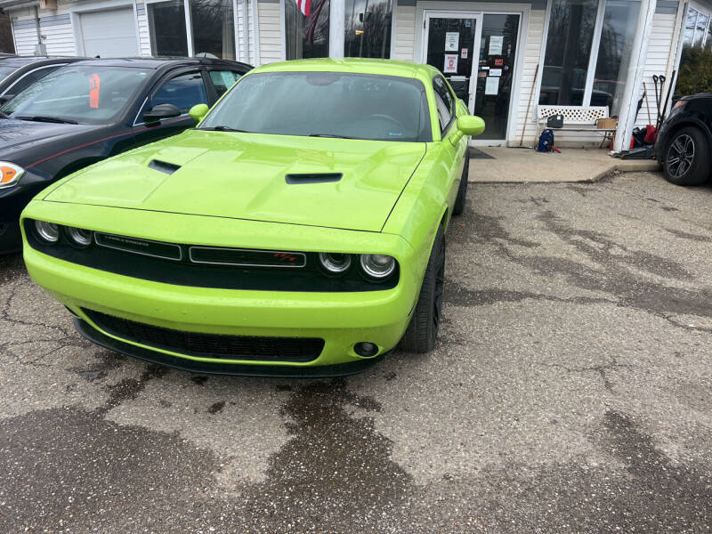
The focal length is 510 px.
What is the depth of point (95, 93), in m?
4.81
